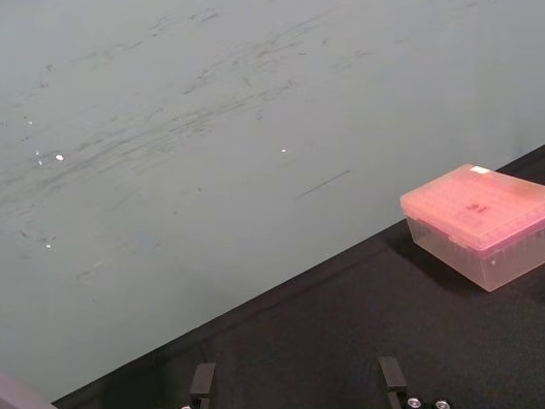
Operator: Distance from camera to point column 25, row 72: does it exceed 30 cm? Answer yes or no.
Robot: Yes
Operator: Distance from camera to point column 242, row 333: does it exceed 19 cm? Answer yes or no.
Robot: Yes
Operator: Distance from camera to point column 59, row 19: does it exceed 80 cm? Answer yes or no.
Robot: No
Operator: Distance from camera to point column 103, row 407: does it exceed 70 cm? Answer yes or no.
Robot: No
